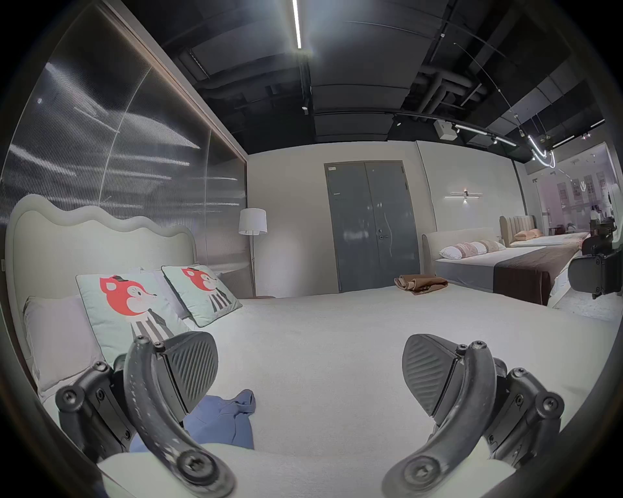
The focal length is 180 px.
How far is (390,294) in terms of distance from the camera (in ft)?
3.482

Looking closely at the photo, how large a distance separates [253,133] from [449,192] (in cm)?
398.8

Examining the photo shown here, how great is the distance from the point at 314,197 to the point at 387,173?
4.513 ft

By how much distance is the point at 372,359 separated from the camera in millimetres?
424

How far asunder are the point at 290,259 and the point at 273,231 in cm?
53.8

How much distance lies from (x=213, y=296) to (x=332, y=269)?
7.094 ft

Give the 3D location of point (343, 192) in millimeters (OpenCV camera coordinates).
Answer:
(526, -928, 2947)

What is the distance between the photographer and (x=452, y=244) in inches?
99.13

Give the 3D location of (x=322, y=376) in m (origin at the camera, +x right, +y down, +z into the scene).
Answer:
(0.025, 0.314, 0.384)

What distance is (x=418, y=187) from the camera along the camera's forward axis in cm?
287.1

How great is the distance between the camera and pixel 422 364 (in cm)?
7.2

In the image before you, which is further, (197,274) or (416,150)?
(416,150)

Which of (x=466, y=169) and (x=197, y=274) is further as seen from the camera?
(x=466, y=169)

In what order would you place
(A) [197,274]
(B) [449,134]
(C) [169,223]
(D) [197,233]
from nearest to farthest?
1. (A) [197,274]
2. (C) [169,223]
3. (D) [197,233]
4. (B) [449,134]

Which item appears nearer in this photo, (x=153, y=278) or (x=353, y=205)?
(x=153, y=278)

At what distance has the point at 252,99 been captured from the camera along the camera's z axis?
2564 mm

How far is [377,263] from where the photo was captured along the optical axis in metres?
2.889

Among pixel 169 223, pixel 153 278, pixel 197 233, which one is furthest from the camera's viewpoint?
pixel 197 233

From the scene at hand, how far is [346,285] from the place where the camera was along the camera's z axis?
290.5cm

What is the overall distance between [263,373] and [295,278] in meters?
2.520

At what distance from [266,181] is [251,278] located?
167.1 centimetres

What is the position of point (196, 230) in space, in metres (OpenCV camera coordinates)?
(-1.138, -0.177, 1.588)

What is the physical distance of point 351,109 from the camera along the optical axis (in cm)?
213.9
